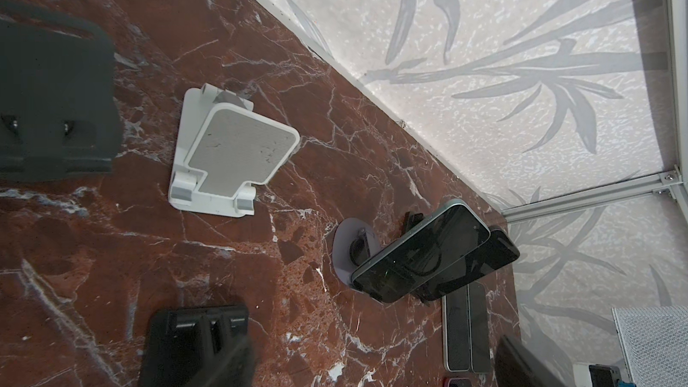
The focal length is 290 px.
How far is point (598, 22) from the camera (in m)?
0.40
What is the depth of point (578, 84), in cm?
48.1
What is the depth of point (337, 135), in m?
0.40
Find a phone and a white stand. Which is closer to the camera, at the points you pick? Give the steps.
Phone: at (458, 386), depth ≈ 44.5 cm
White stand: at (232, 150), depth ≈ 22.1 cm
Depths: 22.1 < 44.5
Answer: white stand
